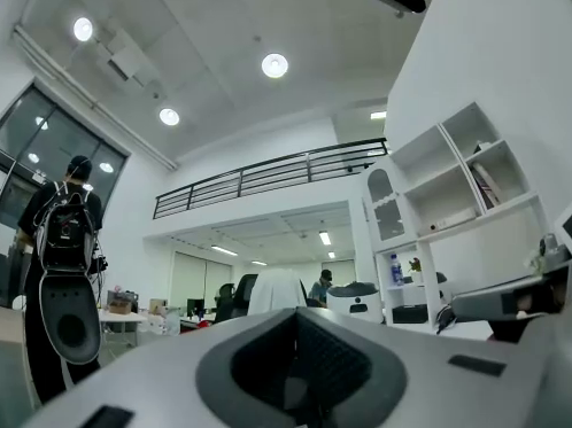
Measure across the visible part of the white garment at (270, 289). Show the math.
Actual size: about 24.3 cm
Opposite edges: (250, 293), (303, 285)
Size in pixels = sqrt((303 - 250)^2 + (293 - 285)^2) = 54 px
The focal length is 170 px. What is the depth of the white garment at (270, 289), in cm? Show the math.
Depth = focal length * actual size / size in pixels = 170 * 24.3 / 54 = 76.5 cm
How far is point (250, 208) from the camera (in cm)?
313.5
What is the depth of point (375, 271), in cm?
223.0
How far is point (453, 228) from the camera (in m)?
0.70
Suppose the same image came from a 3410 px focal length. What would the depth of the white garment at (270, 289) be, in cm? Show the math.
Depth = focal length * actual size / size in pixels = 3410 * 24.3 / 54 = 1534.5 cm
